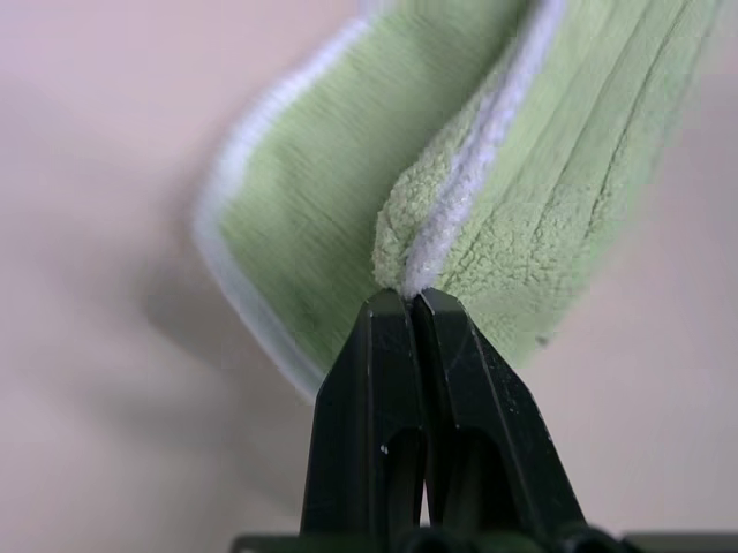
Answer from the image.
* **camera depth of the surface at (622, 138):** 13.8 cm
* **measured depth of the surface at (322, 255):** 12.6 cm
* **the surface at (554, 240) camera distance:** 11.8 cm
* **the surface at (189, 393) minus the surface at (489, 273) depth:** 2.8 cm
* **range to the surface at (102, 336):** 14.4 cm
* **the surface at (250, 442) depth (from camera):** 13.4 cm
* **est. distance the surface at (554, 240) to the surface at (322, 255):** 6.2 cm
